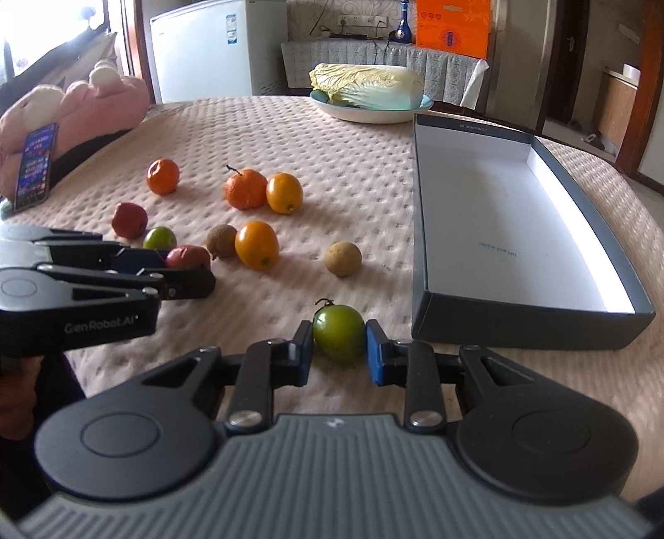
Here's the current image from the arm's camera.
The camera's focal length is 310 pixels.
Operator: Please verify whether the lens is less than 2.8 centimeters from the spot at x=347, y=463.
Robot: No
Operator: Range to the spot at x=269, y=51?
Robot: 163.7 centimeters
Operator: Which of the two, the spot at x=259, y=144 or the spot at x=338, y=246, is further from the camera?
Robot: The spot at x=259, y=144
